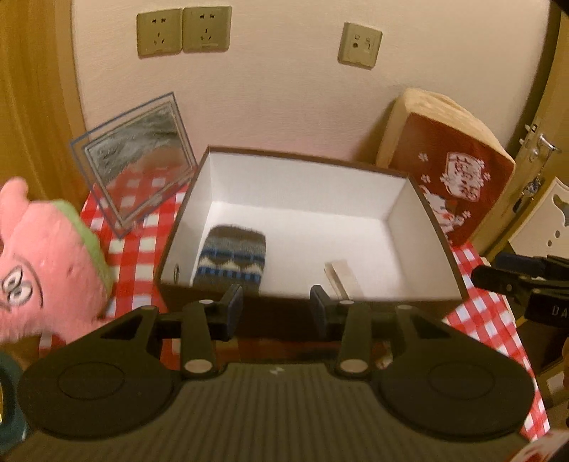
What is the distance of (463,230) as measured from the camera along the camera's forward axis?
42.7cm

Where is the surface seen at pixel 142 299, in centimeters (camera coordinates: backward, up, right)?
(-32.0, -10.0, -18.1)

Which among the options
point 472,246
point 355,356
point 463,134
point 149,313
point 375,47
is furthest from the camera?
point 472,246

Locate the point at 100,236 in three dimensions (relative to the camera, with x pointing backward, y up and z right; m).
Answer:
(-0.381, -0.017, -0.297)

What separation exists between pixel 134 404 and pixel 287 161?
0.390 meters

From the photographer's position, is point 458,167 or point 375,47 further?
point 375,47

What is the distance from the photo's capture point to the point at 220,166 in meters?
0.413

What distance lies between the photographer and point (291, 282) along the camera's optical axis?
0.373 m

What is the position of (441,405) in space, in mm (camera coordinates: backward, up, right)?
(-39, -39, 36)

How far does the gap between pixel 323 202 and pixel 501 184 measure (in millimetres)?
341

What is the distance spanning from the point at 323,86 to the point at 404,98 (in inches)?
6.47

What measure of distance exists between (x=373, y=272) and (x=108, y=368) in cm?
40.2

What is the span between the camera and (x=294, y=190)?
1.457ft

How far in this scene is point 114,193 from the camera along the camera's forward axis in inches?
14.03

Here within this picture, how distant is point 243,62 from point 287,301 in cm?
42.3

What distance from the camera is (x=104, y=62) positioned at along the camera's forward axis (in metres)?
0.349

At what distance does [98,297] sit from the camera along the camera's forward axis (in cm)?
25.2

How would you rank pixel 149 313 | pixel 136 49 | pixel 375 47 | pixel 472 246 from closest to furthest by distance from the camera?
pixel 149 313 → pixel 136 49 → pixel 375 47 → pixel 472 246

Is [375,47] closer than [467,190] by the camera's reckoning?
No

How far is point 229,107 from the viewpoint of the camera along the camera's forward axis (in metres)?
0.483

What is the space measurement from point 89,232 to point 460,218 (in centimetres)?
59.5

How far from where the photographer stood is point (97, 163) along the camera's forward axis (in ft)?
1.045

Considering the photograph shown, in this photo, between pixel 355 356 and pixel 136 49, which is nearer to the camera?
pixel 355 356
